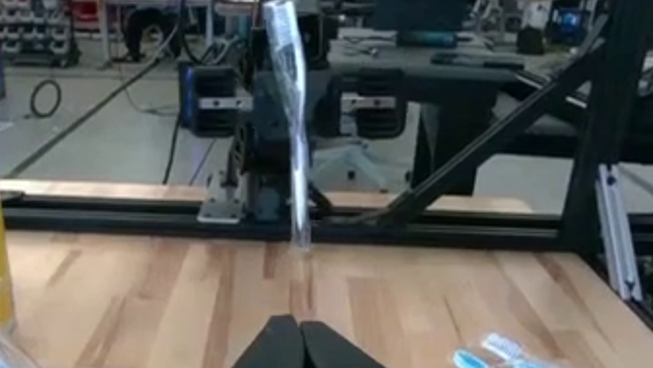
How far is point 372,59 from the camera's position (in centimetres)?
113.7

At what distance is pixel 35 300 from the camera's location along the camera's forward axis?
22.26 inches

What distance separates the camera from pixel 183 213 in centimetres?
76.8

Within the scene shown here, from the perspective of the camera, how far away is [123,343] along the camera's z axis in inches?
20.37

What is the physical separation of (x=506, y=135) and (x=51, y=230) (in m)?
0.53

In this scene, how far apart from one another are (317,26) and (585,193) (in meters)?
0.38

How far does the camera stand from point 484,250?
29.78 inches

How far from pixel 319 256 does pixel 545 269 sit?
24.5 centimetres

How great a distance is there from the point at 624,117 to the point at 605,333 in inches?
9.36

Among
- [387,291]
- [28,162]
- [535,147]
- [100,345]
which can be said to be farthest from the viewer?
[28,162]

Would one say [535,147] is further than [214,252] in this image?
Yes

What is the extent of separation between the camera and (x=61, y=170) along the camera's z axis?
3036 mm

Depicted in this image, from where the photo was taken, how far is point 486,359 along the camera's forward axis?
542 millimetres

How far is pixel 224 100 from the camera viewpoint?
56.0 centimetres

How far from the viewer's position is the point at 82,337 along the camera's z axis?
518 millimetres

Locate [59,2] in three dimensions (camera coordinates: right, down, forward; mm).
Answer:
(-1920, -1298, 4395)

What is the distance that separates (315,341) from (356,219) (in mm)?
653

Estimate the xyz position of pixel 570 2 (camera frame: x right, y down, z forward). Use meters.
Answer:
(1.466, -1.095, 4.177)

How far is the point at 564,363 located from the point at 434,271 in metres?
0.17

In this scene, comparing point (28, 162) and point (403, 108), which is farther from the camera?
point (28, 162)

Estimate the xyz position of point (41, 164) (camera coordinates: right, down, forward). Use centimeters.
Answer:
(-147.3, -10.5, 310.3)

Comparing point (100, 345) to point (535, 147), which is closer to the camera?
point (100, 345)

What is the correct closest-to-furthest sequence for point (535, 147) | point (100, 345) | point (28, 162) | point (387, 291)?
point (100, 345) → point (387, 291) → point (535, 147) → point (28, 162)
